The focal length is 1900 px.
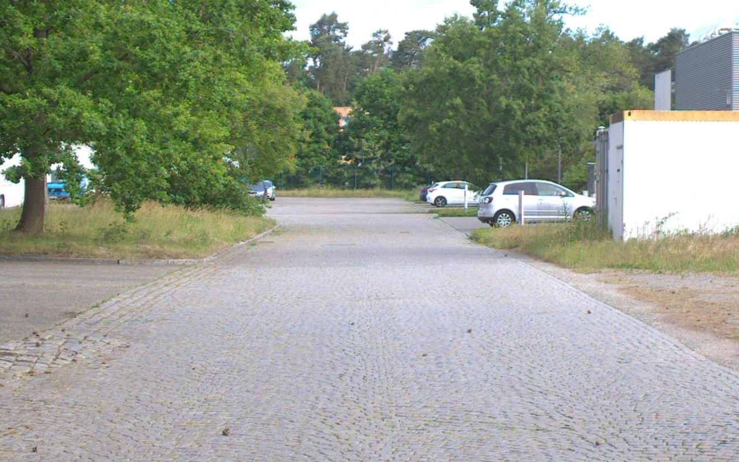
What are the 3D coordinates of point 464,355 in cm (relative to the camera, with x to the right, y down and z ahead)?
(83, 107, 1657)

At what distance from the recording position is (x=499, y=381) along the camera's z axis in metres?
14.2

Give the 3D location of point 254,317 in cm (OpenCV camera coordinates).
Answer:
(-127, 94, 2094)

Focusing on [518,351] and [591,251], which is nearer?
[518,351]

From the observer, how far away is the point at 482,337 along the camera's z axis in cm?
1821

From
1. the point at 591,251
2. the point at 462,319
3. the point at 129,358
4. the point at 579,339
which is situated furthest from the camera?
the point at 591,251

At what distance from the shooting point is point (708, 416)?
12.2 meters

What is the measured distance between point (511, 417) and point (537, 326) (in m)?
7.53

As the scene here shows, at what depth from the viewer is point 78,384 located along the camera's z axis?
14.3 metres

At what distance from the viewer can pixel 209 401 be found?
42.8 ft

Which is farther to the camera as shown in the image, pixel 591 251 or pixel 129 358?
pixel 591 251

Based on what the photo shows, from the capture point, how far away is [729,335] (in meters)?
18.7

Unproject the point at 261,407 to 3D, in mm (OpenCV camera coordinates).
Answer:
(-721, 1169, 12709)

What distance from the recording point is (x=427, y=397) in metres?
13.3

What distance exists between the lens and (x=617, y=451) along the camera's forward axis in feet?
35.3

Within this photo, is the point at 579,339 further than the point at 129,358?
Yes

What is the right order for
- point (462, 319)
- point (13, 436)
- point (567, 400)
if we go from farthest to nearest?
point (462, 319) → point (567, 400) → point (13, 436)

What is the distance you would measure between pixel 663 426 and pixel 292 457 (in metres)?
2.67

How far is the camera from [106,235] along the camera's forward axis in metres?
38.1

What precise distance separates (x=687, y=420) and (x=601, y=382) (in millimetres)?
2282

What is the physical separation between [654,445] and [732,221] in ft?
83.2

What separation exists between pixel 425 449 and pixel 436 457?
1.27 feet

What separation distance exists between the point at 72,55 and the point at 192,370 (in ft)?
64.2
